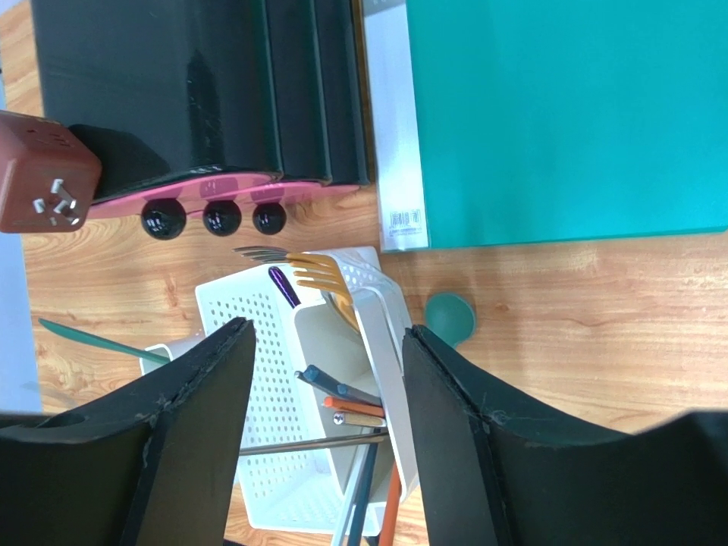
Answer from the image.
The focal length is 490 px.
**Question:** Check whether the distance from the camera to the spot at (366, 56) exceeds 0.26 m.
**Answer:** Yes.

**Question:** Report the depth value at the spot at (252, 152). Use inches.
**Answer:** 11.3 in.

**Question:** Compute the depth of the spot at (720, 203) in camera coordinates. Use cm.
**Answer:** 29.9 cm.

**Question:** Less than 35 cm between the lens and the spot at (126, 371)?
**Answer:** No.

